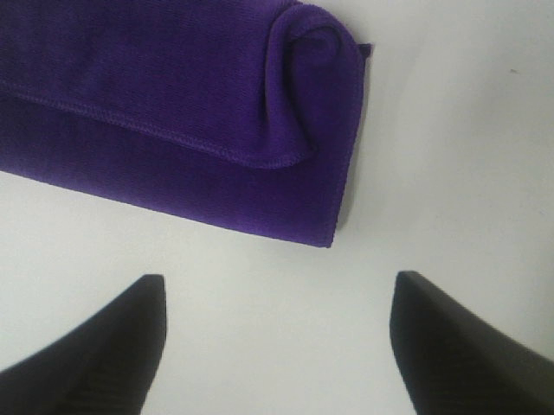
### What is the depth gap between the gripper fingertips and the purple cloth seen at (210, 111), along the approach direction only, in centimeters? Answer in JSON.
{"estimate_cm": 11.9}

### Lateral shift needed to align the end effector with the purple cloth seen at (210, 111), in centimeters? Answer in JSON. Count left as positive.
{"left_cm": 3.1}

